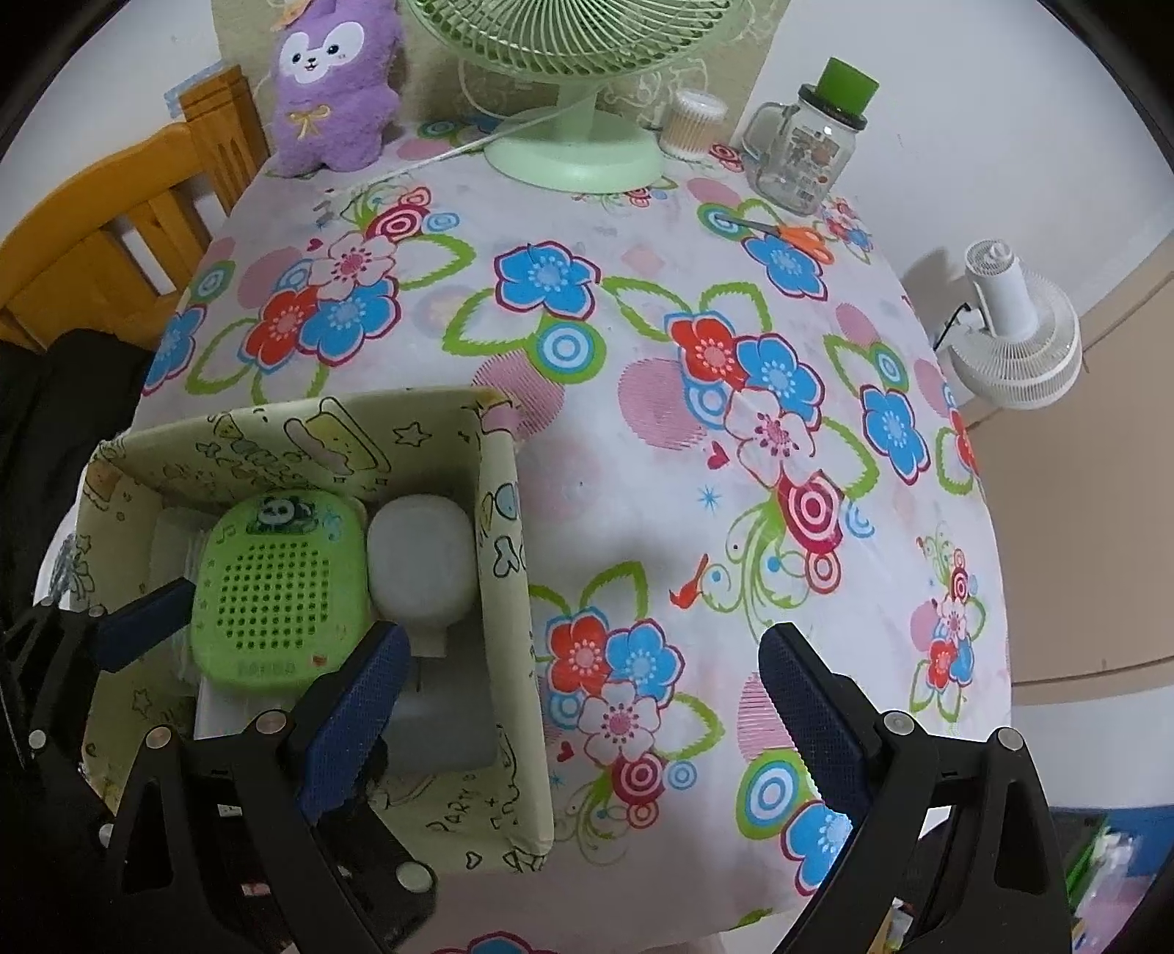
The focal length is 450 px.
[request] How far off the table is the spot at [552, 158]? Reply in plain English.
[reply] Relative to the table, the height of the spot at [552, 158] is 1.9 centimetres.
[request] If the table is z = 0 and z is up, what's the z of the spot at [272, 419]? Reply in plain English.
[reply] Measured up from the table, the spot at [272, 419] is at 9.5 centimetres.
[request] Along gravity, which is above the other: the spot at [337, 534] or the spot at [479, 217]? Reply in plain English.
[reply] Of the spot at [337, 534] and the spot at [479, 217], the spot at [337, 534] is higher.
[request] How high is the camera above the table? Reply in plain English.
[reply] The lens's height over the table is 22.2 centimetres.
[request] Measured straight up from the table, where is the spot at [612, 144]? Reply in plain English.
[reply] The spot at [612, 144] is 2.2 centimetres above the table.
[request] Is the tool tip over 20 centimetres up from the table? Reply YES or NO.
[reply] NO
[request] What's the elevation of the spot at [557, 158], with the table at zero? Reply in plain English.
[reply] The spot at [557, 158] is 1.9 centimetres above the table.
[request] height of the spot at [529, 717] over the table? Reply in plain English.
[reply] Measured up from the table, the spot at [529, 717] is at 9.4 centimetres.
